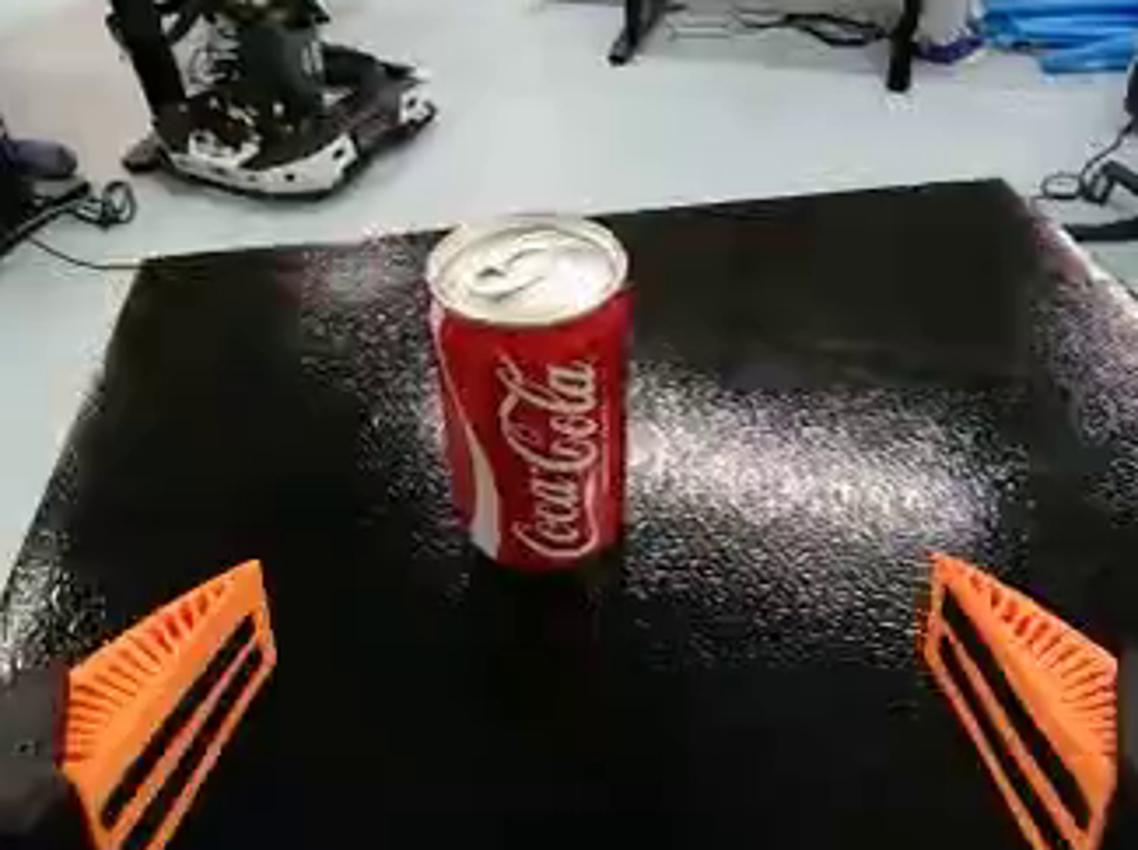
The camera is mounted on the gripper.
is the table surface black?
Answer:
yes, it is
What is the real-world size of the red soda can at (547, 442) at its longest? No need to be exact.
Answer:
~0.11 m
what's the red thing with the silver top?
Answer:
a coca-cola can
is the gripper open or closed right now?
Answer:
it's open
